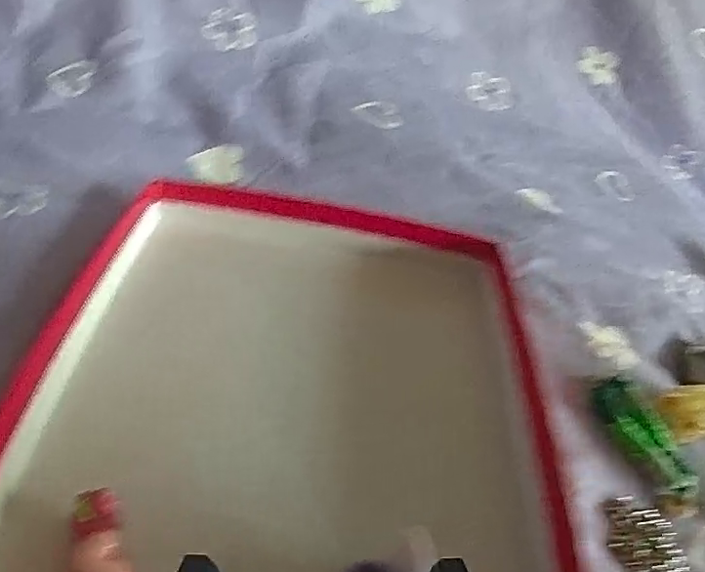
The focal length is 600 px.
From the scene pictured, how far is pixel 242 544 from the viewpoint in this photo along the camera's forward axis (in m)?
0.194

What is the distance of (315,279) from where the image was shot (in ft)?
1.086

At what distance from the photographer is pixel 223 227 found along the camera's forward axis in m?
0.350

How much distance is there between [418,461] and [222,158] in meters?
0.265

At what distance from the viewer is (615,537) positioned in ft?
0.772

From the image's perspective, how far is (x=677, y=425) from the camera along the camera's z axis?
1.016 feet

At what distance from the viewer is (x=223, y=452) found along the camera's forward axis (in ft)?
0.739

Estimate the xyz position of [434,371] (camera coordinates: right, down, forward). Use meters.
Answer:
(0.040, 0.041, 0.290)

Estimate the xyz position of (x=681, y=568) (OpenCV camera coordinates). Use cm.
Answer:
(15.6, 12.1, 22.7)

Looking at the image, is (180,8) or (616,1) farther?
(616,1)

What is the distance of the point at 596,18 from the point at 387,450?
1.784 ft

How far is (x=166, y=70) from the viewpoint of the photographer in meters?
0.443

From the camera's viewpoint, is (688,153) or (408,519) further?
(688,153)

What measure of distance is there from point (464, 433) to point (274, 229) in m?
0.165

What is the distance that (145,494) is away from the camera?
200 millimetres

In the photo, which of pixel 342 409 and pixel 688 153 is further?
pixel 688 153

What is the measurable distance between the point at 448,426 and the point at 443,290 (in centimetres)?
10.3
